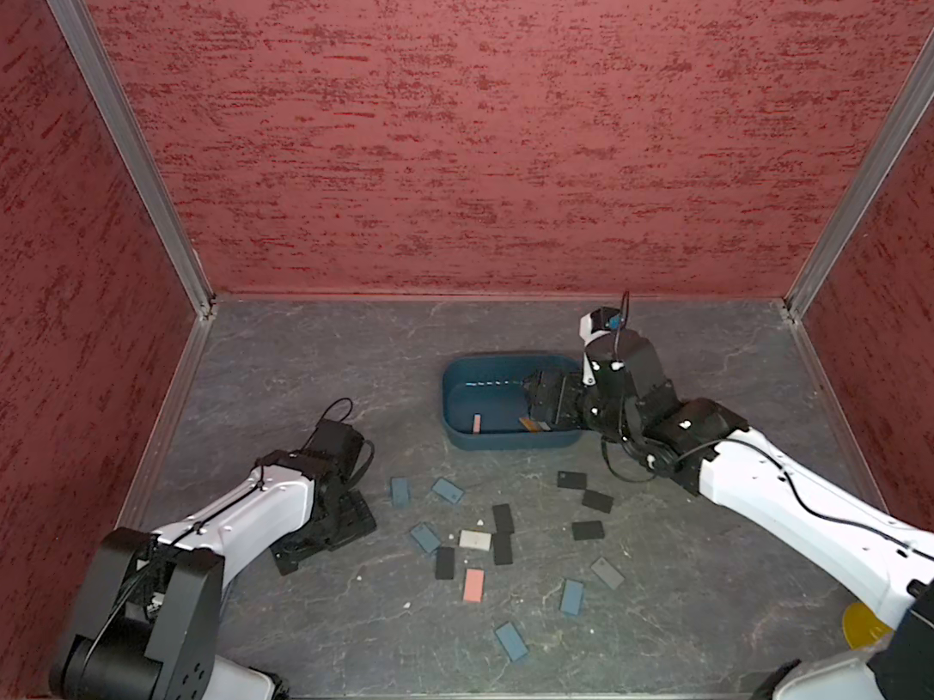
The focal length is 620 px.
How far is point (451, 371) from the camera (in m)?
1.042
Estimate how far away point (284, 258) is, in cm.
118.9
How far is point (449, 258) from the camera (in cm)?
118.4
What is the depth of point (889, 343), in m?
1.006
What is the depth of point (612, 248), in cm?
116.3
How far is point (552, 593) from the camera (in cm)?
87.1
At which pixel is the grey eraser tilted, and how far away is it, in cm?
(601, 567), 89.1 cm
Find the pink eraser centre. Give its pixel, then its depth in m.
(474, 578), 0.881 m
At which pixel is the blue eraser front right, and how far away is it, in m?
(573, 592), 0.866 m
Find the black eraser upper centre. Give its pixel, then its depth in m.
(502, 513), 0.948 m
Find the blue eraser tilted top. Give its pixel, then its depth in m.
(446, 489), 0.969 m
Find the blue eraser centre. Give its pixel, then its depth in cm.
(425, 538), 91.7 cm
